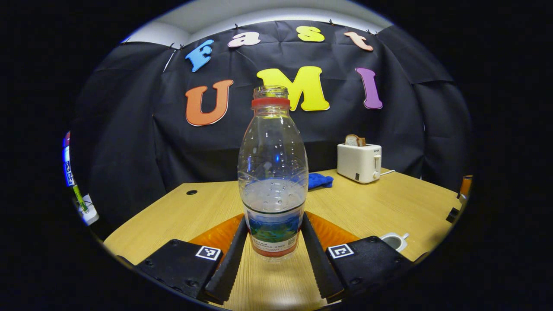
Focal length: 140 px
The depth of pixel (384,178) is 18 in.
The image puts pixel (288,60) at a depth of 23 in.
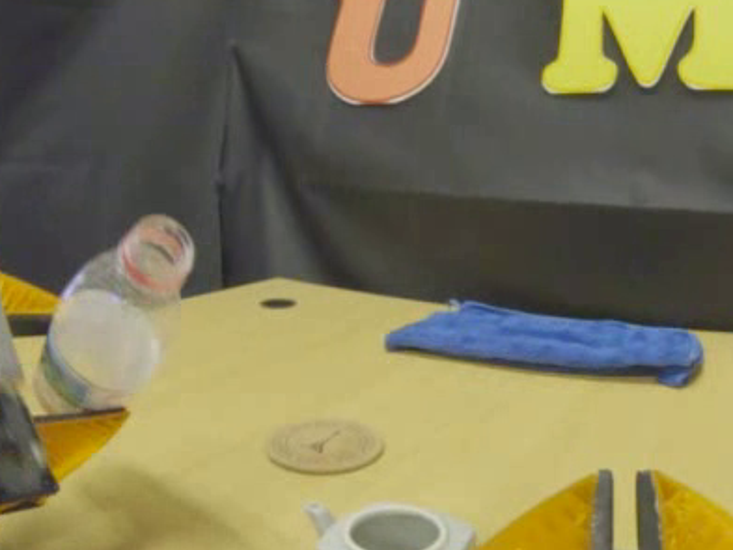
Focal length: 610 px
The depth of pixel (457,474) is 16 in.
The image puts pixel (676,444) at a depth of 16 in.
